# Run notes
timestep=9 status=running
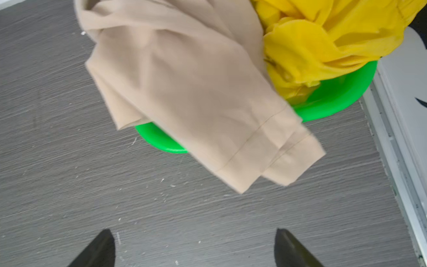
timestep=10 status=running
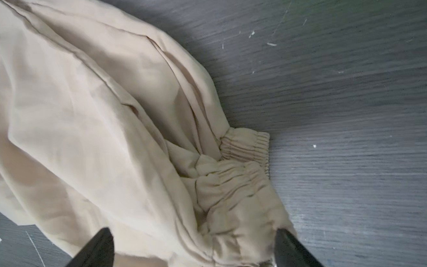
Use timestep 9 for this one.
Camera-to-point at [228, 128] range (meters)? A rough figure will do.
0.19 m.
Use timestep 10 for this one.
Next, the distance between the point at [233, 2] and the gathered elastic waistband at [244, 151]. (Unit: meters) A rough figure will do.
roughly 0.12 m
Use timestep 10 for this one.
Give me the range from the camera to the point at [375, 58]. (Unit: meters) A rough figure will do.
I'd estimate 0.15 m.
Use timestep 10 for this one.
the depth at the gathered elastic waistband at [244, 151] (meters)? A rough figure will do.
0.17 m.
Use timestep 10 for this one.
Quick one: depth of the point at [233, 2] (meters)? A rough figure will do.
It's roughly 0.18 m from the lens.
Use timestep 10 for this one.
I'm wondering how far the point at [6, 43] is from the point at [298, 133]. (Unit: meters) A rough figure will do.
Best guess: 0.37 m.
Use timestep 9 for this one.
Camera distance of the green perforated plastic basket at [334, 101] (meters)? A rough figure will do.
0.22 m from the camera.
